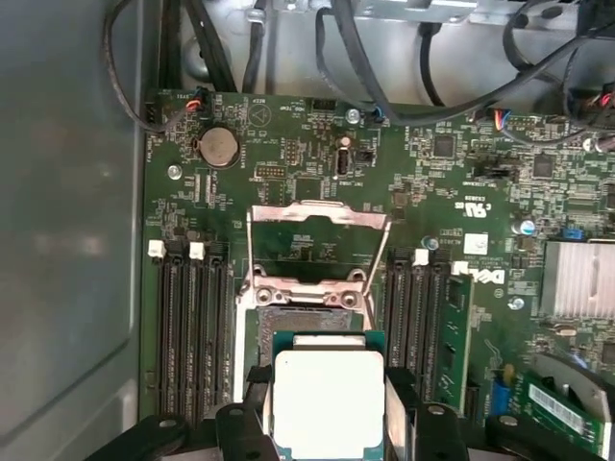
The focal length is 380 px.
The front-to-back separation from the spot at pixel (x=45, y=258) back to the spot at pixel (x=200, y=324) is 8.1 cm.
The distance from the camera to the spot at pixel (x=156, y=309) is 21.2 cm.
The actual distance between the spot at pixel (x=422, y=112) and the spot at pixel (x=45, y=258) is close to 19.1 cm.
The actual distance between the spot at pixel (x=156, y=309) and the spot at pixel (x=200, y=324) is close to 2.6 cm.
Depth-wise, of the spot at pixel (x=464, y=116) and the spot at pixel (x=261, y=218), the nearer is the spot at pixel (x=261, y=218).
The spot at pixel (x=422, y=112) appears at a camera distance of 21.1 cm.
Along the camera's viewing axis, the spot at pixel (x=360, y=316) is 21.8 cm out.
